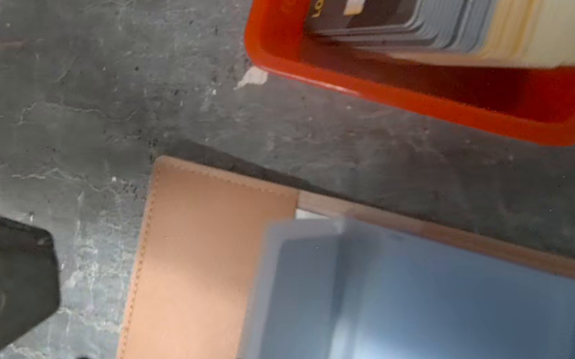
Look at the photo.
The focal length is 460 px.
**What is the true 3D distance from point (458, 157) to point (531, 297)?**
about 0.044 meters

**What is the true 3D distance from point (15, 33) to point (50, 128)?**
about 0.056 meters

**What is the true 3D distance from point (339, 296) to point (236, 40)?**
about 0.102 meters

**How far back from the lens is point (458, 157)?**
about 0.182 meters

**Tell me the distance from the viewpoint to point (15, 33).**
about 0.214 meters

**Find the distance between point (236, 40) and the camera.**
about 0.194 meters

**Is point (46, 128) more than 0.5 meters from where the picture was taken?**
no

